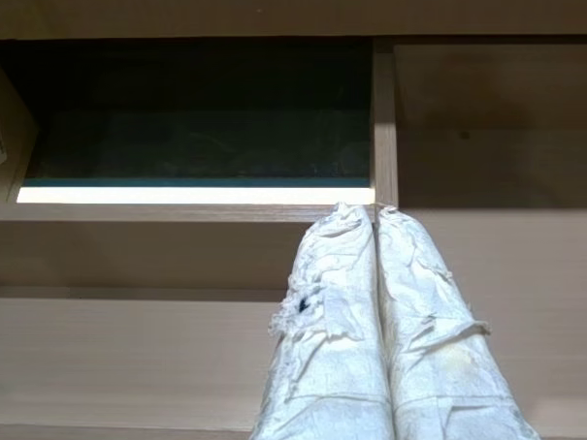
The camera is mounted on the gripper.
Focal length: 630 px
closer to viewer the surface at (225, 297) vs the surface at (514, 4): surface at (514, 4)
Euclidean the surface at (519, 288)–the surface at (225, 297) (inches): 10.3
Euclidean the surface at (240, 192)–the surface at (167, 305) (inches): 6.2
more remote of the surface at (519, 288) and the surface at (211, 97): surface at (211, 97)
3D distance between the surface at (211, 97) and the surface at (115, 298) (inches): 10.5
